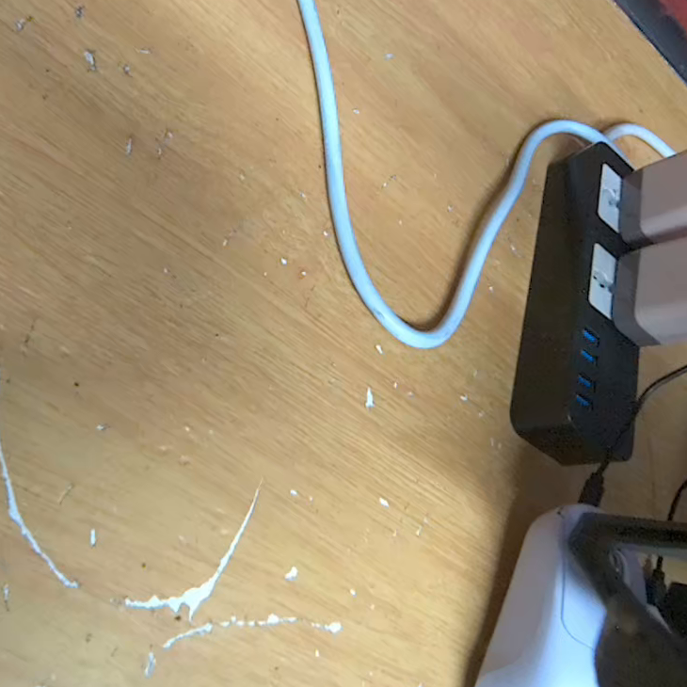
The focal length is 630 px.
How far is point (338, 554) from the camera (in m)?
0.238
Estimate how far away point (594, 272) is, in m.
0.310
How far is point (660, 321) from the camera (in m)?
0.291
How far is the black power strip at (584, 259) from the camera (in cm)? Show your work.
Actual span ≈ 16.1 cm
Edge pixels: (568, 463), (594, 144)
Span in pixels = sqrt((594 - 568)^2 + (463 - 144)^2) = 320 px
Depth = focal length * actual span / span in pixels = 630 * 16.1 / 320 = 31.7 cm
